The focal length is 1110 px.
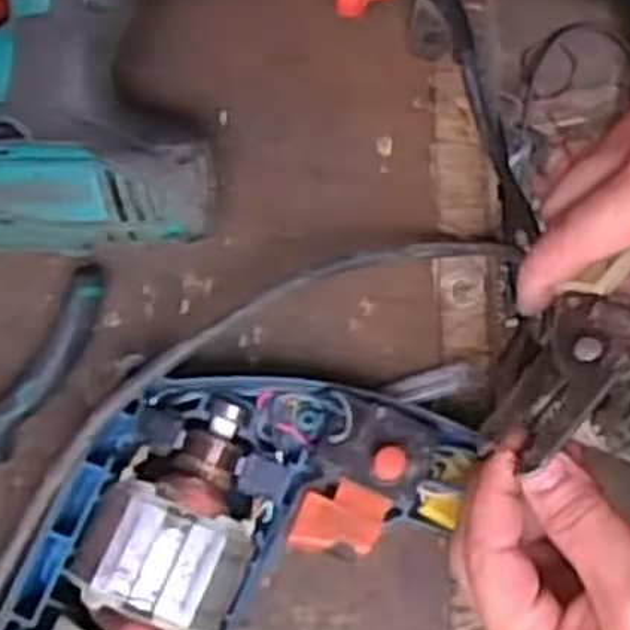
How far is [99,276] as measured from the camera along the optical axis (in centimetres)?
47.2

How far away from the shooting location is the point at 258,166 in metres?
0.482

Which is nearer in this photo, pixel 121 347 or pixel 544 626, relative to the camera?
pixel 544 626

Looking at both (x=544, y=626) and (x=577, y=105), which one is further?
(x=577, y=105)

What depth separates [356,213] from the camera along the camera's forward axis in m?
0.479

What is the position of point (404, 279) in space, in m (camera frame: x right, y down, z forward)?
(0.039, -0.016, 0.476)

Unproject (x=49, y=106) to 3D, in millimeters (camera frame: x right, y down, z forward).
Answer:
(-103, -82, 435)

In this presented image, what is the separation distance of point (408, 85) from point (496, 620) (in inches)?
9.33

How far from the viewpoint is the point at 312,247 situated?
0.474 metres

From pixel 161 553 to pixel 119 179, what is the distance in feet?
0.466

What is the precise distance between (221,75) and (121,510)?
19.7 centimetres

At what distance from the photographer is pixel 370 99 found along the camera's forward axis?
488 mm

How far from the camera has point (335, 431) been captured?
16.67 inches

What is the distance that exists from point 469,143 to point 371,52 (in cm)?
6.0

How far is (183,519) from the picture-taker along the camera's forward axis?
408 mm

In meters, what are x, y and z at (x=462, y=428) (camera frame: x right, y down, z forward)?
(0.059, 0.045, 0.442)

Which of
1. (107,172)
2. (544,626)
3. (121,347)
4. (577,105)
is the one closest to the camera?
(544,626)

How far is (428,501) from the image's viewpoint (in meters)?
0.435

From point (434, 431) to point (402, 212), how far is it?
101 mm

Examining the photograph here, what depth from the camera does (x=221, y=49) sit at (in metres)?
0.492

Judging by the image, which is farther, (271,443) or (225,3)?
(225,3)

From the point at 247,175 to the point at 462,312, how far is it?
111 millimetres

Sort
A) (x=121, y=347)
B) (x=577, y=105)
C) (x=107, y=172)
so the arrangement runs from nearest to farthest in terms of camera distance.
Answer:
1. (x=107, y=172)
2. (x=121, y=347)
3. (x=577, y=105)
